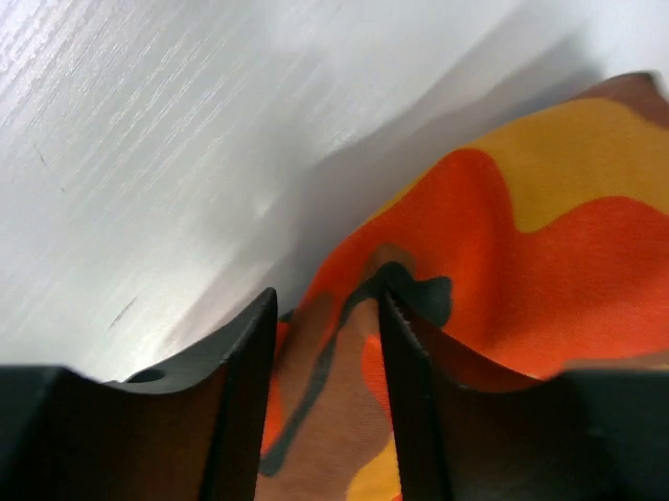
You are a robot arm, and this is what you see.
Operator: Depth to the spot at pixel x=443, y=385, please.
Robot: About 7.1 centimetres
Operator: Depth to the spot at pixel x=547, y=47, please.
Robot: About 14.2 centimetres
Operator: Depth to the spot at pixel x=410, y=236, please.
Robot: About 13.4 centimetres
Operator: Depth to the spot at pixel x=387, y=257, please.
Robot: About 13.6 centimetres
